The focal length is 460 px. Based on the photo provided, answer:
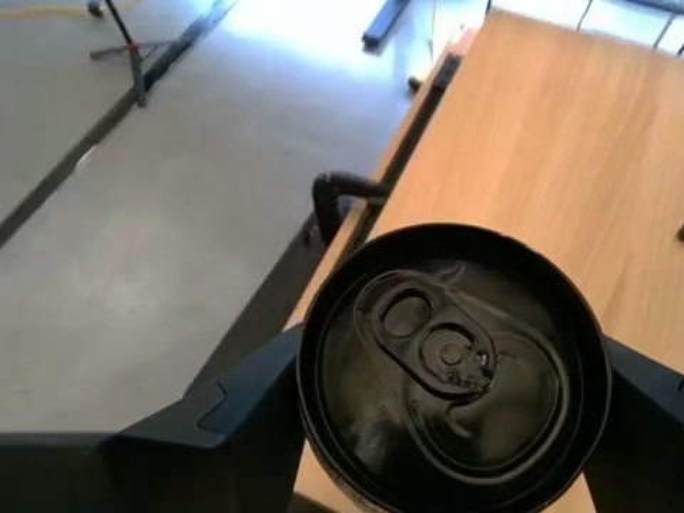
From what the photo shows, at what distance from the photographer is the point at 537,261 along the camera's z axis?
88 millimetres

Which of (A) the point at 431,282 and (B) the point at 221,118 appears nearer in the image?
(A) the point at 431,282

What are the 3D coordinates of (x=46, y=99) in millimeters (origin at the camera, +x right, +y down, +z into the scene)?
(-1126, -602, 1856)

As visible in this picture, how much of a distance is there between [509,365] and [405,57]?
6.570 feet

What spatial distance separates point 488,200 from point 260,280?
1.177 m

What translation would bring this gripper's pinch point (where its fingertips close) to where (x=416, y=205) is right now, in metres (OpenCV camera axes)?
(0.028, -0.052, 0.179)

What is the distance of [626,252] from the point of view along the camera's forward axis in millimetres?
260

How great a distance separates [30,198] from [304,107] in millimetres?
978

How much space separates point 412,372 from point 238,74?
198.9 cm

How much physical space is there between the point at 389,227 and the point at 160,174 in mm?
1526

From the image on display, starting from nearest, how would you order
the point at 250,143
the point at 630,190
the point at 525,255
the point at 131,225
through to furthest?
the point at 525,255 < the point at 630,190 < the point at 131,225 < the point at 250,143

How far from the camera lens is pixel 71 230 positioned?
5.047 feet

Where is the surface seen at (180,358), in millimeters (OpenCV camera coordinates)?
(-440, 280, 1300)

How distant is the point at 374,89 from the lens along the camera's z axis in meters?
1.804

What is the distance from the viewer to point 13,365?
1311 mm

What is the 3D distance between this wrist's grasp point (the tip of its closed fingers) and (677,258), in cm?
23.4

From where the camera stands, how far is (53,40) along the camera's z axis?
2031 mm

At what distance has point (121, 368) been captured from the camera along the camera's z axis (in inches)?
50.87

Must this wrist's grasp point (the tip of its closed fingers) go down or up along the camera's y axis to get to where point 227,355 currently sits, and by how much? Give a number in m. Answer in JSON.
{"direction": "down", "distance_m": 0.131}

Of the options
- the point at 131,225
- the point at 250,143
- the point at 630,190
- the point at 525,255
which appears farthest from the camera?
the point at 250,143

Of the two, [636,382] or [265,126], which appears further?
[265,126]

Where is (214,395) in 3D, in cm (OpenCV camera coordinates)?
(-1.9, 2.1, 7.1)

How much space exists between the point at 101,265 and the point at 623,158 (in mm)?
1489

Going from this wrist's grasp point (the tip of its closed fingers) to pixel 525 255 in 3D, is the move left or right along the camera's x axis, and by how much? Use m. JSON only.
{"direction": "right", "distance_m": 0.017}

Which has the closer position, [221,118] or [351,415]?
[351,415]

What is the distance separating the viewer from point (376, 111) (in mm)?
1742

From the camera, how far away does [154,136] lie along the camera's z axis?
173.3cm
